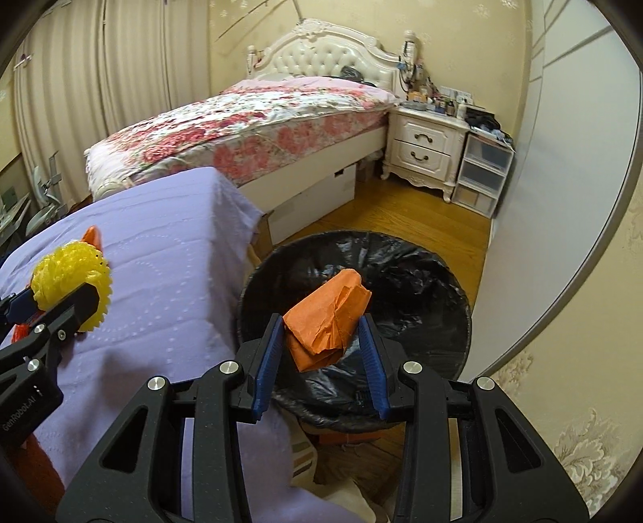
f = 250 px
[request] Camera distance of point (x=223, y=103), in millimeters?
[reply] approximately 1267mm
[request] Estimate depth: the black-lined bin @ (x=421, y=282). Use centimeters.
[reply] approximately 31.5cm
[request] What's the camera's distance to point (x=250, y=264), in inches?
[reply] approximately 16.2in
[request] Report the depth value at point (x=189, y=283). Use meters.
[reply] approximately 0.193m
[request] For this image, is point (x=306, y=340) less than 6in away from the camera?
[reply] yep
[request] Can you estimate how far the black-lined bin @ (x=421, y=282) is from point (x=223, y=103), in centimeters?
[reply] approximately 160.1cm
